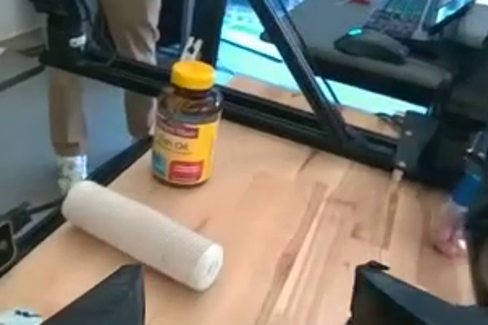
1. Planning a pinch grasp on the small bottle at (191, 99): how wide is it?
around 0.069 m
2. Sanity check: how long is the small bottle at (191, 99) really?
around 0.140 m
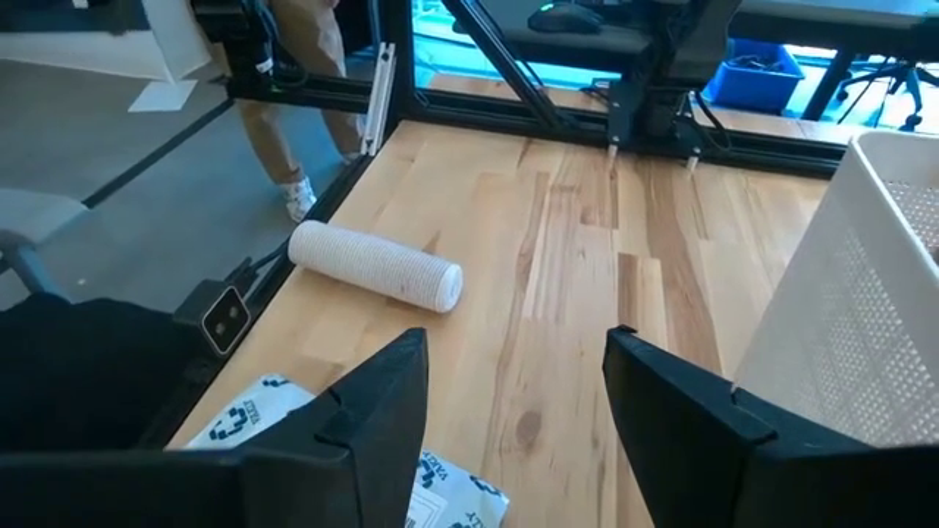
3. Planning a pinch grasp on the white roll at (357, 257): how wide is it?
around 0.046 m
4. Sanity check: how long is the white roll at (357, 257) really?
around 0.166 m
